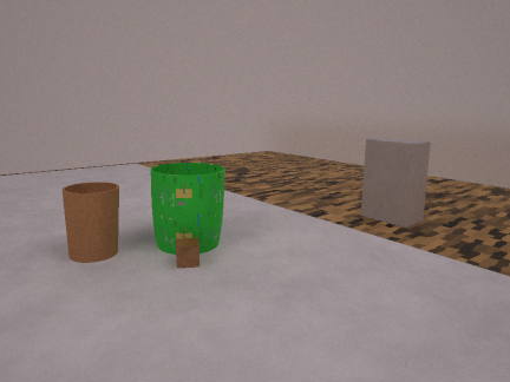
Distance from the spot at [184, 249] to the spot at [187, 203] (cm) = 5
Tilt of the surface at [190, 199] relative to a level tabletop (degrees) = 89
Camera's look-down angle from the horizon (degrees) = 13
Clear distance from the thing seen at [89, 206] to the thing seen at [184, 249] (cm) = 7
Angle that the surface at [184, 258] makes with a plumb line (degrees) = 0
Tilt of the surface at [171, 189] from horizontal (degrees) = 90
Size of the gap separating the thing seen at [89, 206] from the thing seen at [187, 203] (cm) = 4
